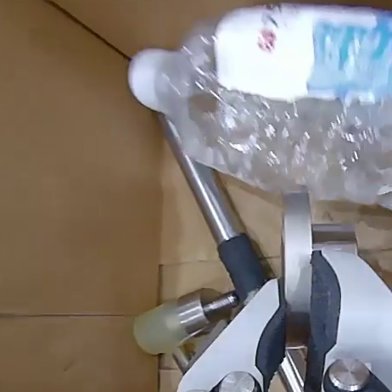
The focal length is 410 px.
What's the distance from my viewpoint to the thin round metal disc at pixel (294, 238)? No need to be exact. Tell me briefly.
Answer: Roughly 0.12 m from the viewpoint.
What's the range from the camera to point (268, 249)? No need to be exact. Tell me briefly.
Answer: Looks like 0.21 m.
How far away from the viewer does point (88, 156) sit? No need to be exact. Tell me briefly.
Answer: 0.22 m, roughly.
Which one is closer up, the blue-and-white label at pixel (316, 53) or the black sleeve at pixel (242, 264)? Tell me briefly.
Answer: The blue-and-white label is closer to the camera.
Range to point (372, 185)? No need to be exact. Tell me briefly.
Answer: Around 0.16 m.
